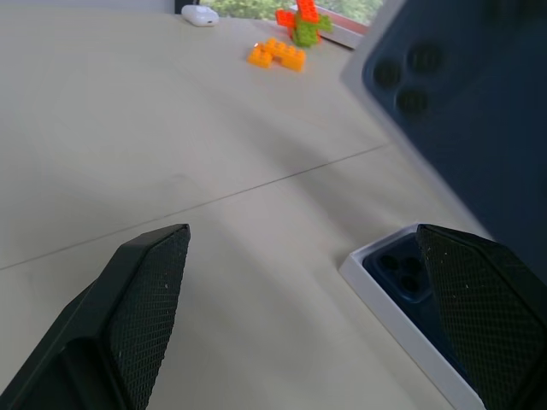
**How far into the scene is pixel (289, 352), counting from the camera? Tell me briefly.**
Pixel (289, 352) appears at a camera distance of 18.1 centimeters.

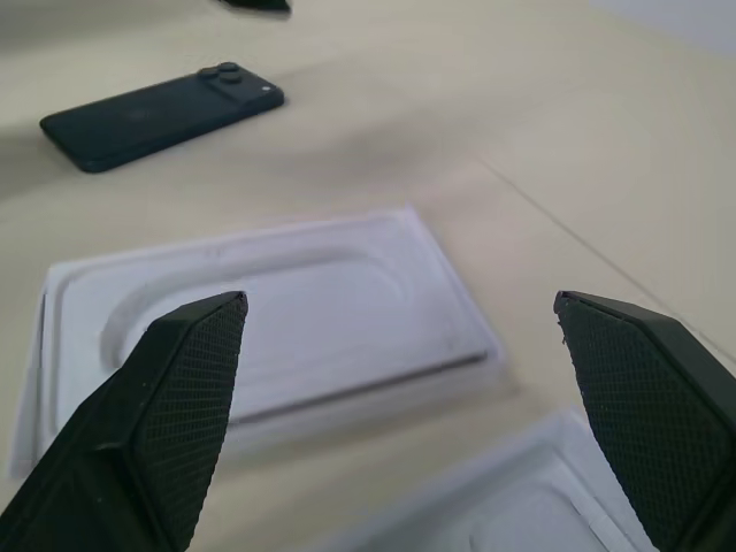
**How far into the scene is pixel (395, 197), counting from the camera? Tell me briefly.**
Pixel (395, 197) appears at a camera distance of 26.9 centimeters.

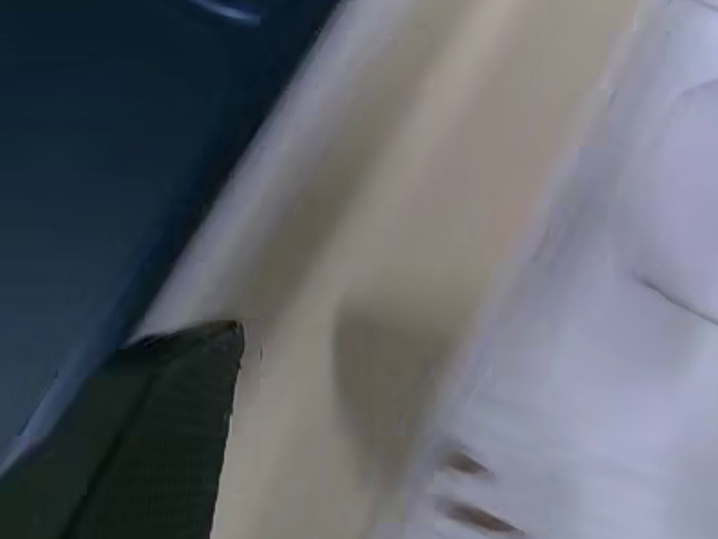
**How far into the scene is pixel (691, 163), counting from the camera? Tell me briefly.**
Pixel (691, 163) appears at a camera distance of 11.4 centimeters.

